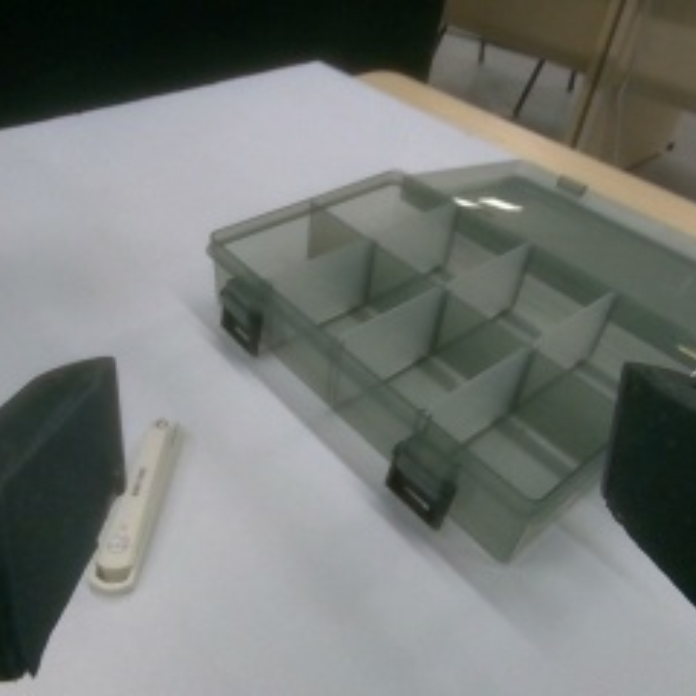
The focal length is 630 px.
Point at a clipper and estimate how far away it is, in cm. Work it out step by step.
Pixel: (134, 508)
Edges: (107, 590), (166, 420)
Apparent span = sqrt((166 - 107)^2 + (590 - 420)^2) = 180 px
Actual span ≈ 6.9 cm
Distance = focal length * actual span / apparent span = 630 * 6.9 / 180 = 24.1 cm
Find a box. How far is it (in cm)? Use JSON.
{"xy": [448, 334], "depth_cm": 29.1}
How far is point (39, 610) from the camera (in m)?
0.070
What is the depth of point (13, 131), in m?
0.468
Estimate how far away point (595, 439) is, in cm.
24.5
